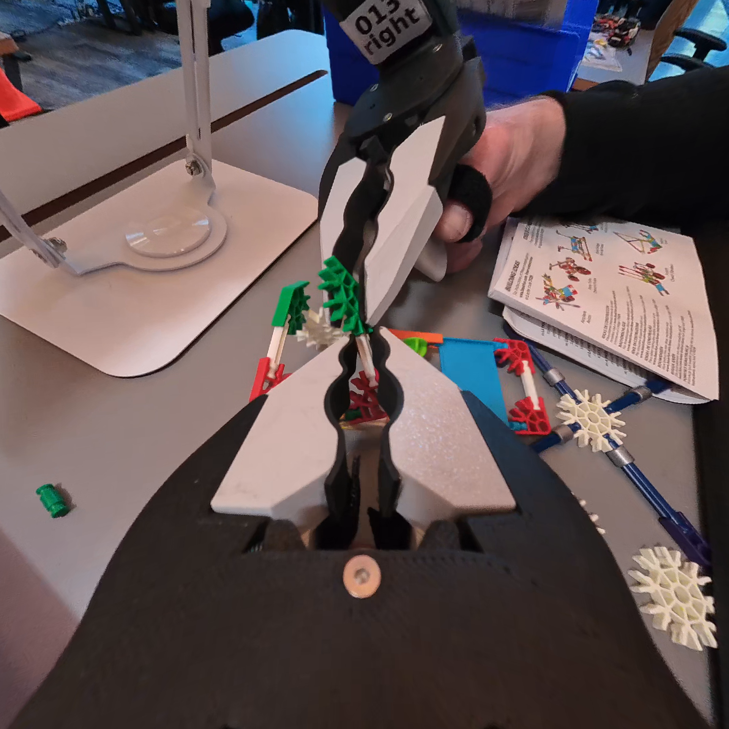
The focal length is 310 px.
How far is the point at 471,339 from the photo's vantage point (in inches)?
8.59

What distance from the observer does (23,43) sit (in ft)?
8.722

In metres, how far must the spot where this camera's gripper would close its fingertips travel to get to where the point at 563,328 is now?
0.137

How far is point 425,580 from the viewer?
49 millimetres

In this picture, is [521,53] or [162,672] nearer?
[162,672]

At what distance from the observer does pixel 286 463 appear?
0.072 m

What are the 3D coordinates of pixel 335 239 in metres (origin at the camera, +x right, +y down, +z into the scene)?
(-0.015, -0.064, 0.156)

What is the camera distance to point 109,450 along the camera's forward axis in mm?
164

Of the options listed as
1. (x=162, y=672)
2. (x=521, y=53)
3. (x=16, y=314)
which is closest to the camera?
(x=162, y=672)

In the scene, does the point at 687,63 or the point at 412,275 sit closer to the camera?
the point at 412,275

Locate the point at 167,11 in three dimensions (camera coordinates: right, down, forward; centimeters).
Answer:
(-116.6, -209.0, 181.1)

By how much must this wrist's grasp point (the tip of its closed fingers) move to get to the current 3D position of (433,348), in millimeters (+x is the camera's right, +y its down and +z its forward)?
(46, 5, 53)

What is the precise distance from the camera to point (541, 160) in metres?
0.213

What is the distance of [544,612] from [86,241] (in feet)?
1.114

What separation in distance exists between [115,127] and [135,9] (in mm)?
4212

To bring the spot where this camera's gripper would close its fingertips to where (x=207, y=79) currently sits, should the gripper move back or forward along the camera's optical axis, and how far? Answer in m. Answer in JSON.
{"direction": "forward", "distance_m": 0.061}

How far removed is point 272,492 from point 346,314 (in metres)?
0.087

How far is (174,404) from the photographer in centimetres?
18.0

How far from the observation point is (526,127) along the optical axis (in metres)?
0.193

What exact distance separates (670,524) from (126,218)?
0.424 m

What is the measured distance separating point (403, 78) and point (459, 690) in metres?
0.237

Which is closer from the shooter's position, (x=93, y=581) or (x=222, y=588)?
(x=222, y=588)

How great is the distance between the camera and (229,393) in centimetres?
18.5

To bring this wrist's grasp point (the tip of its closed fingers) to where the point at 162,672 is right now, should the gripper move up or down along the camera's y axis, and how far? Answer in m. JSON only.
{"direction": "down", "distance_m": 0.056}

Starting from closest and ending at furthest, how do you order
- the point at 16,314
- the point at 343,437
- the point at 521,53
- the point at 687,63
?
the point at 343,437, the point at 16,314, the point at 521,53, the point at 687,63

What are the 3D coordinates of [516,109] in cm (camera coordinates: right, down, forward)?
(9.8, -16.5, 19.8)

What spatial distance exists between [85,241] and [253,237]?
127 millimetres
